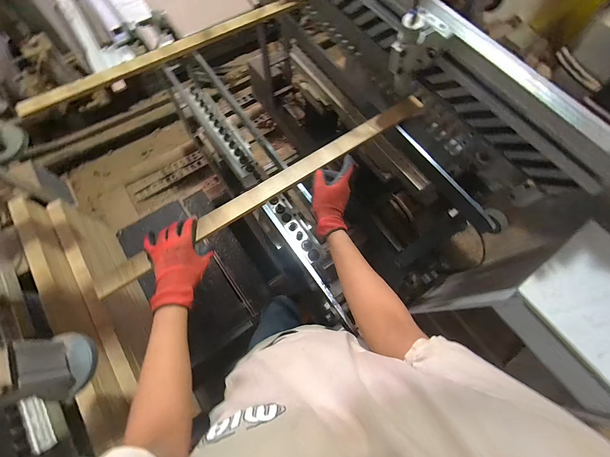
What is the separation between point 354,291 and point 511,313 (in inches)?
20.62

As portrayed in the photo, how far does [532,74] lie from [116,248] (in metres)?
1.409

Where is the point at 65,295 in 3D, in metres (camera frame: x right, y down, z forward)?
(-0.679, 0.190, 0.780)

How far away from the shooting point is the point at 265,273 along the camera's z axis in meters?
1.203

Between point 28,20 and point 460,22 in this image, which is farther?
point 28,20

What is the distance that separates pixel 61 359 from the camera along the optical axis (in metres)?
0.415

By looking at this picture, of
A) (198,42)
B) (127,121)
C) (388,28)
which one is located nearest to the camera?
(388,28)

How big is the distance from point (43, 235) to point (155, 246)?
0.591 m

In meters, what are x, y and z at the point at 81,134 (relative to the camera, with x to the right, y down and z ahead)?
(-1.299, -0.544, 1.595)

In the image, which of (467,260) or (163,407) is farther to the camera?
(467,260)

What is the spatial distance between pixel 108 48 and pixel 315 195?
1.709 metres

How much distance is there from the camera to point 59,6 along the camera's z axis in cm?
155.7

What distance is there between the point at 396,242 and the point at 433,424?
0.901 metres

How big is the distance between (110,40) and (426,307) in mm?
2101

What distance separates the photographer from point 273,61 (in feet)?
4.265

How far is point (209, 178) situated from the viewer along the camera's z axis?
1.582 meters

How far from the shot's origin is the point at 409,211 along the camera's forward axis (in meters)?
1.090

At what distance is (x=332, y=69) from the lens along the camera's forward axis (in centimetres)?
87.3

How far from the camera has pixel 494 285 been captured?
1.087 meters

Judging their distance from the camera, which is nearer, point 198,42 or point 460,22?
point 460,22

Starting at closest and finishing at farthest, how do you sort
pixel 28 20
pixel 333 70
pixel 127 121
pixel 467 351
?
pixel 467 351 → pixel 333 70 → pixel 28 20 → pixel 127 121

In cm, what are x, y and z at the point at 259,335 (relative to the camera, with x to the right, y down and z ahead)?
(-12.3, 28.9, 74.3)

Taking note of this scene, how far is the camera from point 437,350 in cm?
36.6
